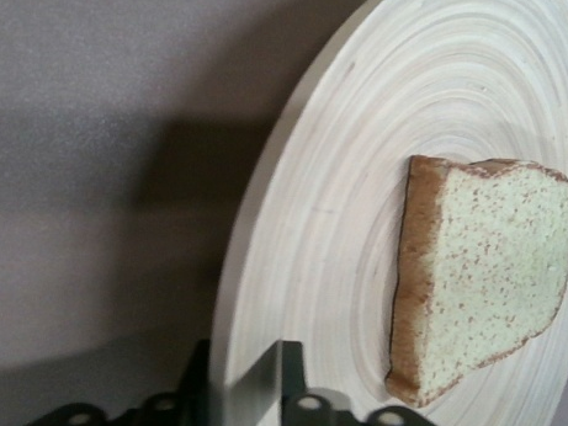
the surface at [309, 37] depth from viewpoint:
19 cm
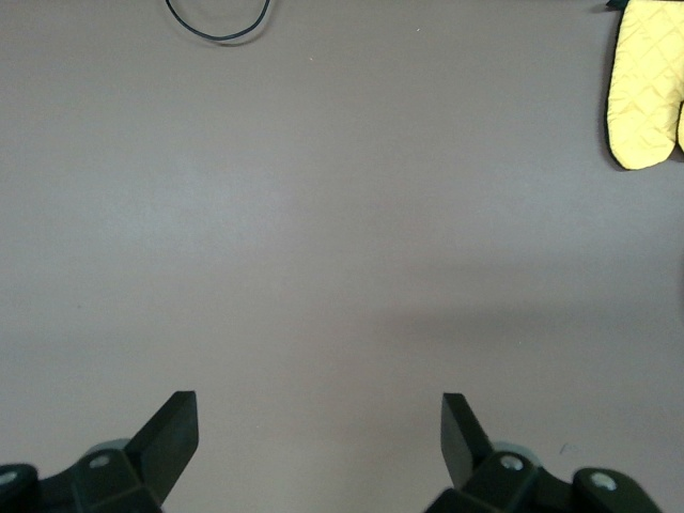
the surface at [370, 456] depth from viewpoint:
62 cm
